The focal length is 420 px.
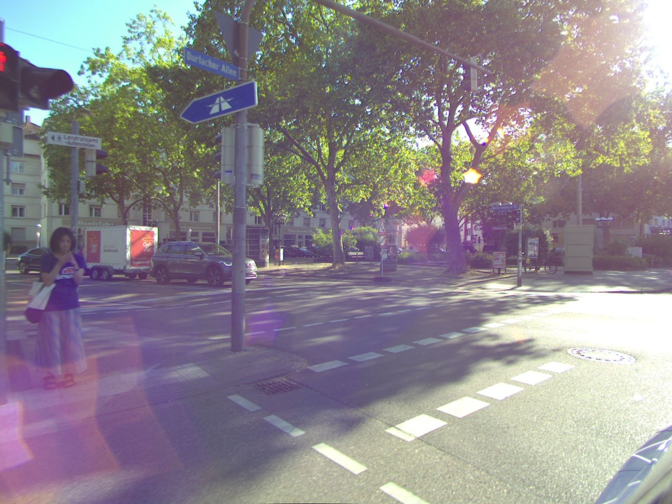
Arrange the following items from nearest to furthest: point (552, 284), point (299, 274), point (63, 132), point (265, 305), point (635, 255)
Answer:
point (63, 132) → point (265, 305) → point (552, 284) → point (299, 274) → point (635, 255)

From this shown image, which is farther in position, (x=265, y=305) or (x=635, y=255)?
(x=635, y=255)

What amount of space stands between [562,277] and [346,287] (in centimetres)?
1136

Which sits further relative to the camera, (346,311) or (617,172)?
(617,172)

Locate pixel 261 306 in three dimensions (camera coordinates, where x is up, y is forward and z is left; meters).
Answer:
(-1.29, 10.12, 1.85)

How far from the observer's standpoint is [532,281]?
18719mm

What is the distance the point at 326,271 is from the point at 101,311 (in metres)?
15.5

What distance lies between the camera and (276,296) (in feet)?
39.2

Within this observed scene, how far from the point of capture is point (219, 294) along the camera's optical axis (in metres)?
12.4

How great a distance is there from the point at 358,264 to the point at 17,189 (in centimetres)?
5327

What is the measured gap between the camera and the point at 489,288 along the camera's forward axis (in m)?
16.0

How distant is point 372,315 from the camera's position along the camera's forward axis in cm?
897

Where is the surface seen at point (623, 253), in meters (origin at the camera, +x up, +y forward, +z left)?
(-0.09, 30.40, -20.03)

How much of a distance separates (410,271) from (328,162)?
9.30m

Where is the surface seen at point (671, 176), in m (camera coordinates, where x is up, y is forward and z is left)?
(7.56, 45.65, -34.90)

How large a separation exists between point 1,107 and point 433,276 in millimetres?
19382

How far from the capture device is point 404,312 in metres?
9.35

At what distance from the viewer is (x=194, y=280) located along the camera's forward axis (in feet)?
57.4

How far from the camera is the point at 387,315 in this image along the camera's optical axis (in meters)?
8.91

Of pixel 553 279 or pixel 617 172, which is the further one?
pixel 617 172

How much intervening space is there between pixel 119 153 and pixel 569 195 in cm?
5298

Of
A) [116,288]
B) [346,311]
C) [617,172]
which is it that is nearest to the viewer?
[346,311]

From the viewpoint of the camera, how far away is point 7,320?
3812mm
